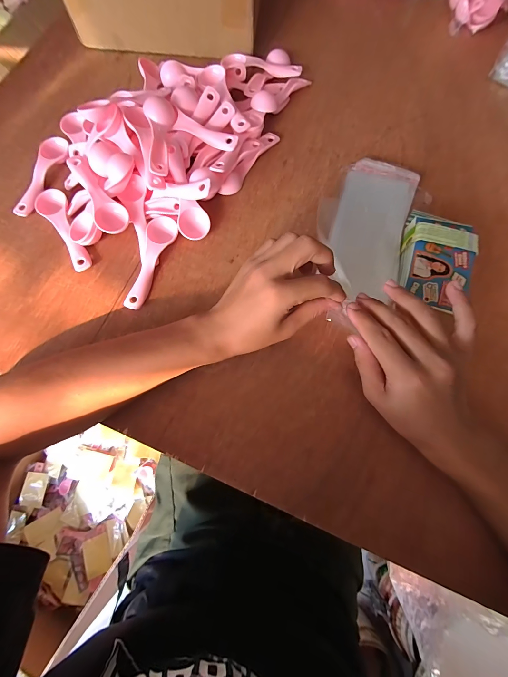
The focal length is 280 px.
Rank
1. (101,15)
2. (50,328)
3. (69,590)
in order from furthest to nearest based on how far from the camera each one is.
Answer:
(69,590), (101,15), (50,328)

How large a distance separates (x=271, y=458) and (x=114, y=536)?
84.6 centimetres

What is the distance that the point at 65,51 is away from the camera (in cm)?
43.1

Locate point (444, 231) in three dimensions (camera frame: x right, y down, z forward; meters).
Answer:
(0.201, -0.113, 0.292)

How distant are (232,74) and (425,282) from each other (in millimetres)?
385

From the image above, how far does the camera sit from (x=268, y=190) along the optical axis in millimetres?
357

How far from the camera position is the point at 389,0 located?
1.522ft

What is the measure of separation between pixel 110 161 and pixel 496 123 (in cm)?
51.7

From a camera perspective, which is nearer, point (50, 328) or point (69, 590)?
point (50, 328)

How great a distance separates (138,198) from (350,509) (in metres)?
0.406

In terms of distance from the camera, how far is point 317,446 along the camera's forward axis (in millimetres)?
274

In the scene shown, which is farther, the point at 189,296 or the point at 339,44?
the point at 339,44

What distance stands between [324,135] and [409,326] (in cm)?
30.9

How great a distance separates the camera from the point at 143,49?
1.422 feet

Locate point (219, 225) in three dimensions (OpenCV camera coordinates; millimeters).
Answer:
(-43, -140, 340)

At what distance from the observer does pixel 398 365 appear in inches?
8.65

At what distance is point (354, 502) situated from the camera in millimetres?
261

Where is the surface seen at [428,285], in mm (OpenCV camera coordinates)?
(180, -55, 285)

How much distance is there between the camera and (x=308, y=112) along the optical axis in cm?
39.1

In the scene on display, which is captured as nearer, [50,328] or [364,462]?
[364,462]

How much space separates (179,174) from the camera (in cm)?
32.6

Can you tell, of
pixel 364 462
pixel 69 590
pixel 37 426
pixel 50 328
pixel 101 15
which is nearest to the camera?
pixel 37 426

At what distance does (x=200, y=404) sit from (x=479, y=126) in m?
0.527
